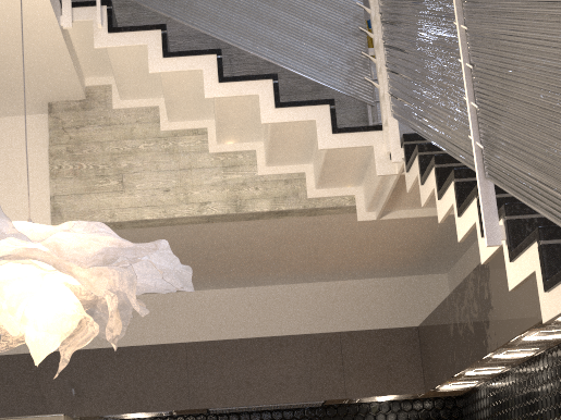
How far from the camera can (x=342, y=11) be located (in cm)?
541

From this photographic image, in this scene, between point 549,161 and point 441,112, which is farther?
point 441,112

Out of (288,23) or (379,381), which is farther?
(379,381)

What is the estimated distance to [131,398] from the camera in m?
7.27

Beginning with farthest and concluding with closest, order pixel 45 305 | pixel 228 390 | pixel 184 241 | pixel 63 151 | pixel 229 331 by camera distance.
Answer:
1. pixel 229 331
2. pixel 228 390
3. pixel 184 241
4. pixel 63 151
5. pixel 45 305

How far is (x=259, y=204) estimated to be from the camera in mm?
5999

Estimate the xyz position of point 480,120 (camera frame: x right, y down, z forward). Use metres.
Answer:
(0.68, -0.30, 3.37)

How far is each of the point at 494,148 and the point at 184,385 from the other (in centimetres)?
460

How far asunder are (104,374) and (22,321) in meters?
4.25

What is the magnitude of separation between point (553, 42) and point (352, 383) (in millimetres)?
5064

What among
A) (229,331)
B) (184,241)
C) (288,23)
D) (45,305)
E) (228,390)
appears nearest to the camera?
(45,305)

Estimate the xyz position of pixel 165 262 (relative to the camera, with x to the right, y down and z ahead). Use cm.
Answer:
(-42, 19, 347)

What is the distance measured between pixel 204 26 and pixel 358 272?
119 inches

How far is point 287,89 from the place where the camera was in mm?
6239

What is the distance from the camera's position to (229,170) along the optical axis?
6.06 m

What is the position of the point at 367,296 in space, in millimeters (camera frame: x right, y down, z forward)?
(716, 715, 7967)

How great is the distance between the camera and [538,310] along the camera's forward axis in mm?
4682

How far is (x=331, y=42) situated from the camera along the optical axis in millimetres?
5356

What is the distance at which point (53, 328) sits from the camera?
3265mm

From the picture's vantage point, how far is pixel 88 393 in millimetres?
7274

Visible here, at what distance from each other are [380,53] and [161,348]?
3.28 metres

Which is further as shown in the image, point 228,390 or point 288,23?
point 228,390

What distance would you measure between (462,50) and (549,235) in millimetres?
870
